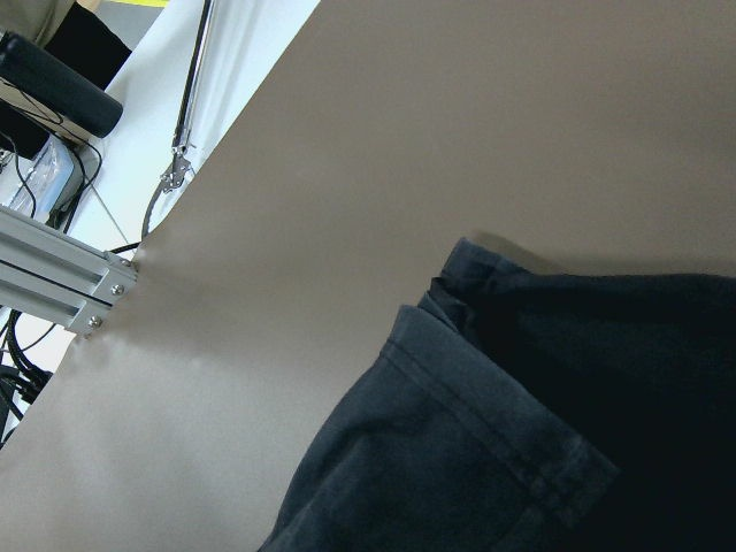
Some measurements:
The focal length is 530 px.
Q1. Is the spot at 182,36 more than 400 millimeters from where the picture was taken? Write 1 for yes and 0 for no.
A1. 1

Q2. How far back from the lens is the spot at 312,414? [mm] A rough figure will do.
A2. 279 millimeters

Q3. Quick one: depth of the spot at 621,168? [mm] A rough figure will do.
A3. 230 millimeters

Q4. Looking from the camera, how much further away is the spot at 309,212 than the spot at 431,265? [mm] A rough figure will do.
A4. 79 millimeters

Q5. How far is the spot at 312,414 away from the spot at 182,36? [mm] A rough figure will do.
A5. 774 millimeters

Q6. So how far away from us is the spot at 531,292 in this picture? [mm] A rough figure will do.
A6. 218 millimeters

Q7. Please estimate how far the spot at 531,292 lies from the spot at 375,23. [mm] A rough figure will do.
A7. 270 millimeters

